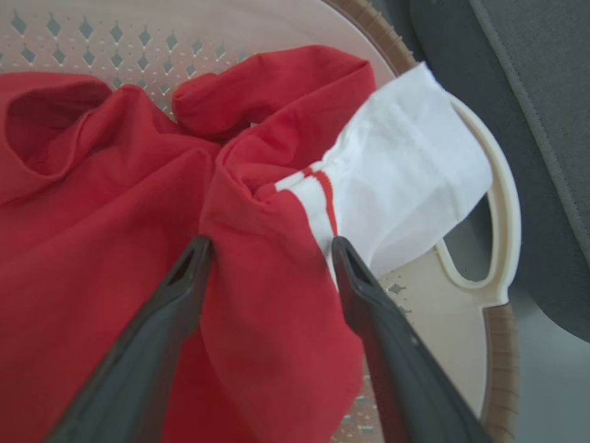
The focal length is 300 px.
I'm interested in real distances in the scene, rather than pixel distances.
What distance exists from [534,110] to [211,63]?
0.31m

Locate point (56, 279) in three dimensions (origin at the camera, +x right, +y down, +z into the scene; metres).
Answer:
(-0.093, 0.022, 0.105)

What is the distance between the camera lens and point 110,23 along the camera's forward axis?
0.407 feet

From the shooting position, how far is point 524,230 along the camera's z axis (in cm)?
33.0

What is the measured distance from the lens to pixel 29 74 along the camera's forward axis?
116mm

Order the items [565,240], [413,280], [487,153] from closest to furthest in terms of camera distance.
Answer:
1. [487,153]
2. [413,280]
3. [565,240]

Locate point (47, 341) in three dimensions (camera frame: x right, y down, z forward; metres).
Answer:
(-0.097, 0.047, 0.103)

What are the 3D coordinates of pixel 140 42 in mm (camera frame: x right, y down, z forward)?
(-74, -86, 138)

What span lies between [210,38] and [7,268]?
0.448 ft

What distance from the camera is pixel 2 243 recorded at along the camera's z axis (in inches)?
3.96

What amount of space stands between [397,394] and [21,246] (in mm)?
137

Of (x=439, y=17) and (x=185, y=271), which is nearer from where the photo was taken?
(x=185, y=271)

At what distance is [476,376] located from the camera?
128 mm

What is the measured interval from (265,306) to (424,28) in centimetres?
44.7

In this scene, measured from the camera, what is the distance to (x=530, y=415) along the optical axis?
0.37 metres

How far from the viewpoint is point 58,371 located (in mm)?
104

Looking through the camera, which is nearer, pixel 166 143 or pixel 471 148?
pixel 471 148

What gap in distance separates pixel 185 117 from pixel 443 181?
12.9cm

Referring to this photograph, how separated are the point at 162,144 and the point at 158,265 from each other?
57 millimetres

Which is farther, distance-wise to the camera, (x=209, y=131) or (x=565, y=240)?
(x=565, y=240)

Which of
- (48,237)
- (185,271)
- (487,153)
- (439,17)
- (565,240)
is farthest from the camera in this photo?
(439,17)

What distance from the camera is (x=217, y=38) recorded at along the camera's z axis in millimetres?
149

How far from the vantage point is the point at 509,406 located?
11.7 centimetres
